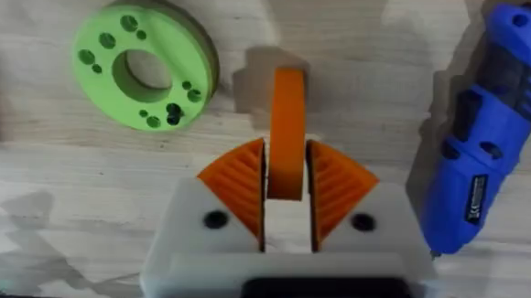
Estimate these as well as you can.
Operator: How wide is the green round disc at column 147, row 26, for grasping purposes?
(A) 0.088 meters (B) 0.136 meters
Robot: (A) 0.088 meters
Operator: The green round disc at column 147, row 26 — depth?
(A) 0.050 meters (B) 0.199 meters (C) 0.100 meters (D) 0.025 meters
Robot: (B) 0.199 meters
Operator: depth of the small dark screw at column 217, row 218
(A) 0.031 meters (B) 0.076 meters (C) 0.119 meters (D) 0.049 meters
Robot: (C) 0.119 meters
Operator: Using depth, how far is the green round disc at column 147, row 26 from the small dark screw at column 217, row 218?
(A) 0.070 meters (B) 0.490 meters (C) 0.135 meters (D) 0.257 meters
Robot: (C) 0.135 meters
